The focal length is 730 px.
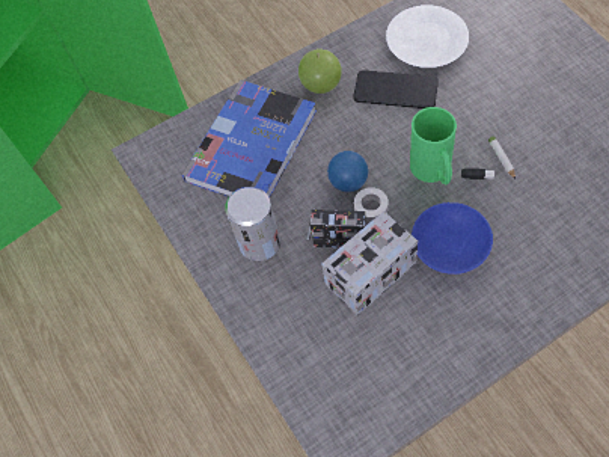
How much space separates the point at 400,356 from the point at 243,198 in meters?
0.327

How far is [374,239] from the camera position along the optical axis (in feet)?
3.520

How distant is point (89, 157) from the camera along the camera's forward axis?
2154 mm

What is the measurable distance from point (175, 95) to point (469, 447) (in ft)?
4.029

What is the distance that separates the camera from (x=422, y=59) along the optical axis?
4.323ft

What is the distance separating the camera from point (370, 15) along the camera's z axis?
1.395 metres

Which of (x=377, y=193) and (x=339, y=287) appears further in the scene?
(x=377, y=193)

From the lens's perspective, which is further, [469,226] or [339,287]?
[469,226]

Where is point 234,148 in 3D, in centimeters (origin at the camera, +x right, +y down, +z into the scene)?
(-11.6, -13.4, 124.5)

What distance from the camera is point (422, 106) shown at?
127.0 centimetres

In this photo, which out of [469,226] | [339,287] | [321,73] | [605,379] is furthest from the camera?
[605,379]

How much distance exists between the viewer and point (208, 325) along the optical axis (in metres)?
1.859

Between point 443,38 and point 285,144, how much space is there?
1.223 ft

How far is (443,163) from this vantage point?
3.809 feet

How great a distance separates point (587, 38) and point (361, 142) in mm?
475

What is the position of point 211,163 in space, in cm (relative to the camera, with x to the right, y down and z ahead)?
(-15.3, -10.7, 123.5)

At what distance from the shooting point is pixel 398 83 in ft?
4.260

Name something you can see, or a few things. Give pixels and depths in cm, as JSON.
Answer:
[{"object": "plate", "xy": [427, 36], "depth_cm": 135.1}, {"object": "can", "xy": [254, 223], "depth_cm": 105.7}, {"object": "box", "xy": [335, 226], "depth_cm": 109.9}, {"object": "phone", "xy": [395, 89], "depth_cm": 129.2}]
